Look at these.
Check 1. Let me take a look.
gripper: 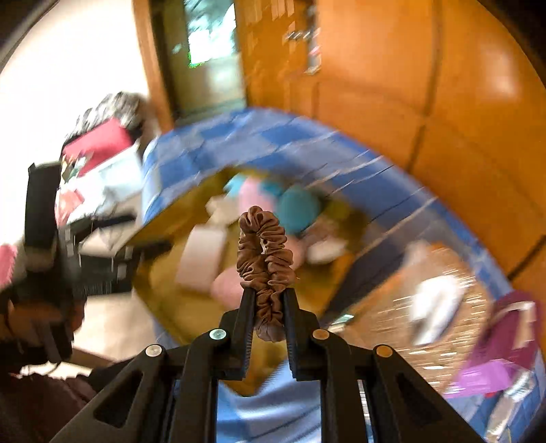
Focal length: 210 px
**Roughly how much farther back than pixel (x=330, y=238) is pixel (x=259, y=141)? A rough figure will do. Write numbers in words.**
Twenty-eight centimetres.

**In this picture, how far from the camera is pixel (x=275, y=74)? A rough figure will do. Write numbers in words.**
One hundred twenty centimetres.

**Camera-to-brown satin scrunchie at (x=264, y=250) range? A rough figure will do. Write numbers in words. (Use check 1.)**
Twelve centimetres.

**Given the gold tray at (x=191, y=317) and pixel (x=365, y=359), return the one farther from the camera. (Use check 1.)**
The gold tray at (x=191, y=317).

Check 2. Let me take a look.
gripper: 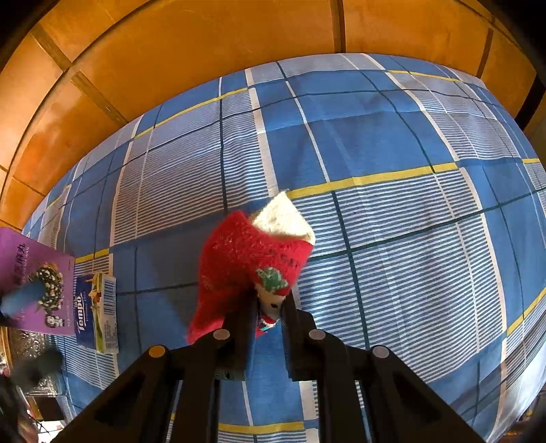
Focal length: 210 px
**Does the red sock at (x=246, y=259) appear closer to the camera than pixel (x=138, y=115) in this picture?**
Yes.

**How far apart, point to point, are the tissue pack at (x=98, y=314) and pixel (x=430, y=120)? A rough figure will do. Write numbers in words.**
Thirty-seven centimetres.

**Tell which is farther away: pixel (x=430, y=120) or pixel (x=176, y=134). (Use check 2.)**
Pixel (x=176, y=134).

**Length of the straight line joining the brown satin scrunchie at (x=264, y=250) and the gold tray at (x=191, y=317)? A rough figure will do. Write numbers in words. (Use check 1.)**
Nineteen centimetres.

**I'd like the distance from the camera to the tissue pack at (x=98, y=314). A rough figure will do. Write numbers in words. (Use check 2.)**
Fourteen centimetres.

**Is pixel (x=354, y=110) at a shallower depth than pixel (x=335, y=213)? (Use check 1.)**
No.

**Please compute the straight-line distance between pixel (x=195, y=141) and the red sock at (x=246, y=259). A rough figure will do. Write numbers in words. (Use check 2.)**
Fifteen centimetres.

